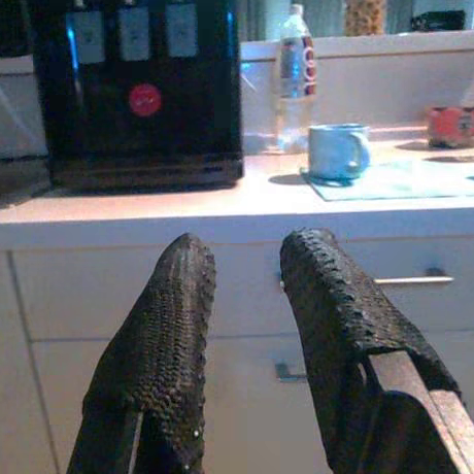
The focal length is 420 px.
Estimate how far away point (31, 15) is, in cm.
53.8
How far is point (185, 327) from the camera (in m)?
0.070
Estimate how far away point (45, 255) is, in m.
0.469
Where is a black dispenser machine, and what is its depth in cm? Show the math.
Pixel: (137, 57)
Opposite edges: (38, 84), (238, 77)
Size in the image = sqrt((238 - 38)^2 + (84 - 77)^2) = 200 px
Physical size ≈ 27.4 cm
Depth = focal length * physical size / size in the image = 420 * 27.4 / 200 = 57.5 cm
